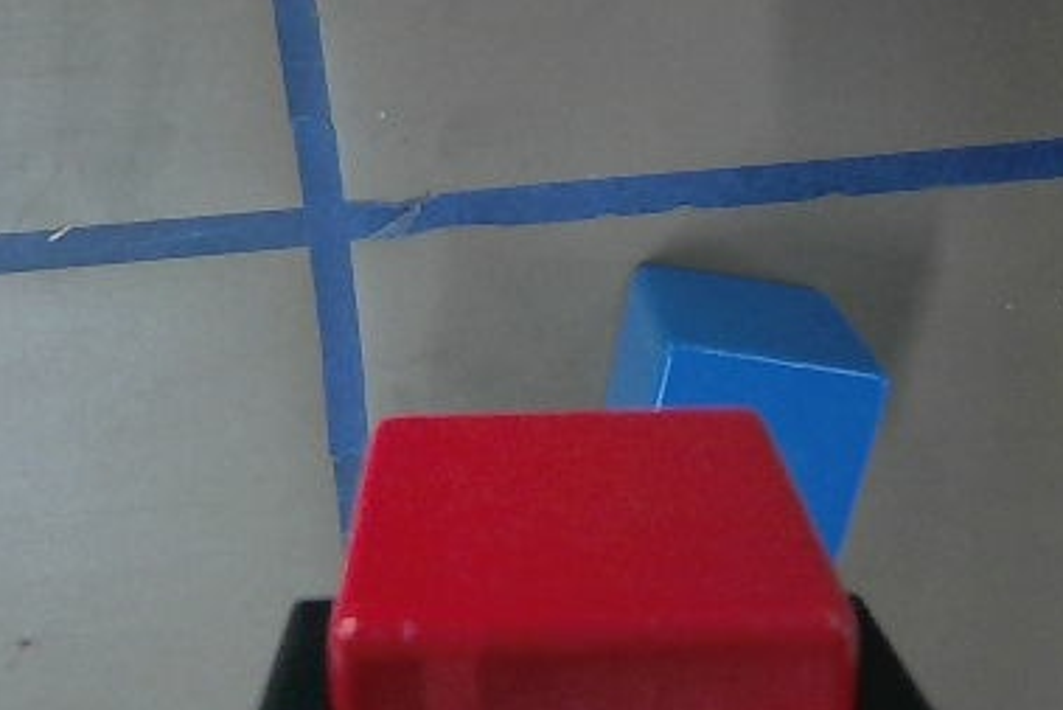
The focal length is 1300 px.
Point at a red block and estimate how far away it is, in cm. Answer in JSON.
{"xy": [593, 652], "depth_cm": 12.1}
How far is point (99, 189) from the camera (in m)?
0.310
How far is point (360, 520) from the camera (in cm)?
14.1
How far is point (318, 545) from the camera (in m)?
0.340
